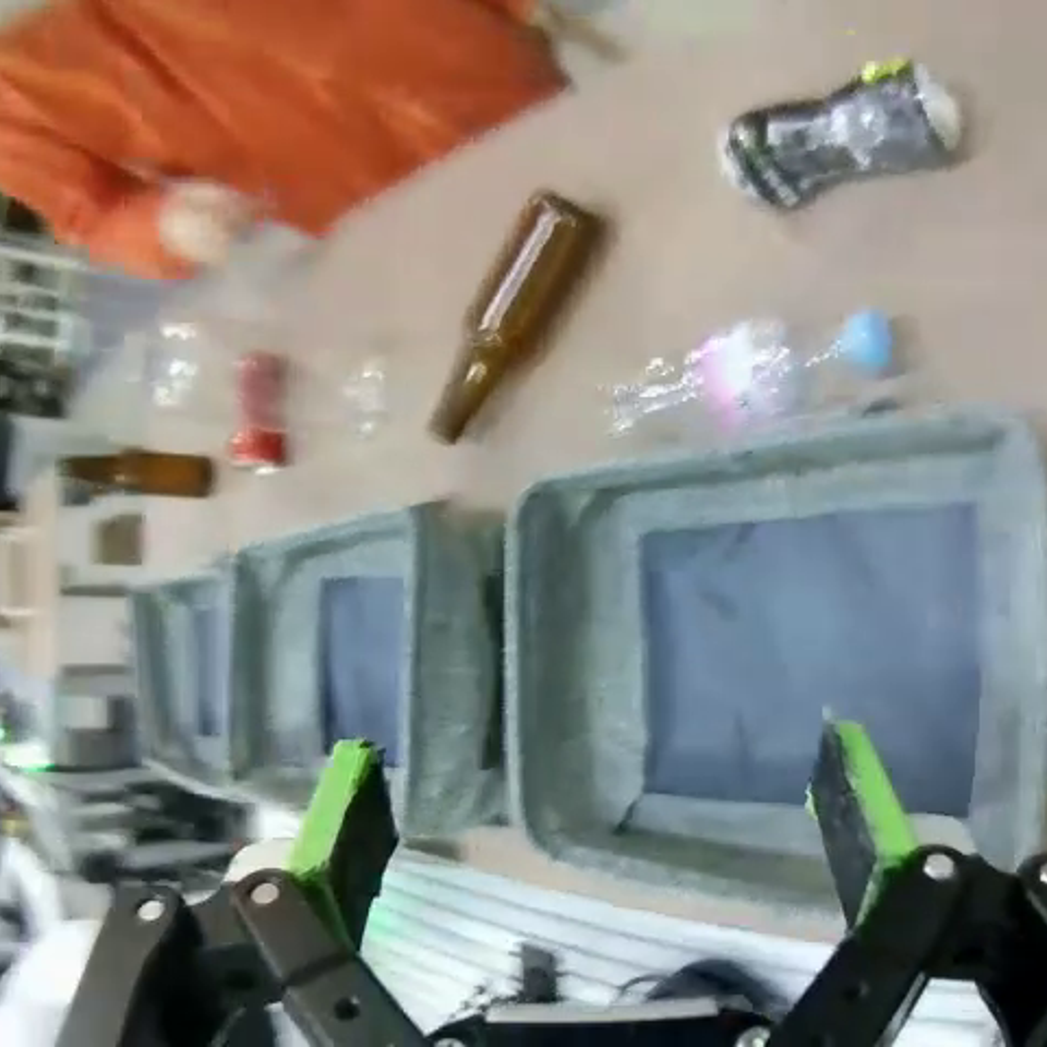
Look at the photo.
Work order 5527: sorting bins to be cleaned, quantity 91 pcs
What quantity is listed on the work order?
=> 91 pcs
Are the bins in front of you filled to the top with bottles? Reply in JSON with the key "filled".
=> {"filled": "no"}
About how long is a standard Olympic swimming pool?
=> An Olympic swimming pool is 50 metres long.
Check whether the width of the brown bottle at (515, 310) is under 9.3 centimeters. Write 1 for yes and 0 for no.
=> 1
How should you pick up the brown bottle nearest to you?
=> Grip it gently but firmly around its wide body, since it looks like glass and could slip or break.
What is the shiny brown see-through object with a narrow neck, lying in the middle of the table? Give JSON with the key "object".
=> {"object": "glass bottle"}
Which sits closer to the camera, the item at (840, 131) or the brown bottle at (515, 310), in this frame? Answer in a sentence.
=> For the item at (840, 131) versus the brown bottle at (515, 310), closer to the camera is the item at (840, 131).
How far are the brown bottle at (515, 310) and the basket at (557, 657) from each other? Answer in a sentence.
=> The estimated distance from the basket at (557, 657) to the brown bottle at (515, 310) is 23.5 centimeters.
